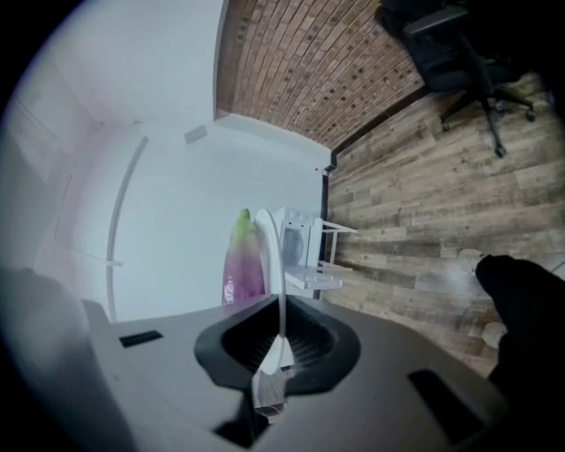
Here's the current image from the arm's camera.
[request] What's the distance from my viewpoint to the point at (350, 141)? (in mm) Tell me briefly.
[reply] I'd say 1182 millimeters.
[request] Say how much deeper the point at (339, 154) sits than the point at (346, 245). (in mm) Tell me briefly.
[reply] Around 244 millimeters deeper.
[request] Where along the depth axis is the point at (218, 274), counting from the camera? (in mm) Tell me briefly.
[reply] About 1006 millimeters from the camera.
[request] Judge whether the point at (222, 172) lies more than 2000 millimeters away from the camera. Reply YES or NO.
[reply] NO.
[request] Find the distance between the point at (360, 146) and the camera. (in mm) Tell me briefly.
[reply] It's about 1097 millimeters away.
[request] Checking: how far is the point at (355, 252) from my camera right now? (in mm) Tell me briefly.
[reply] Estimated at 1041 millimeters.
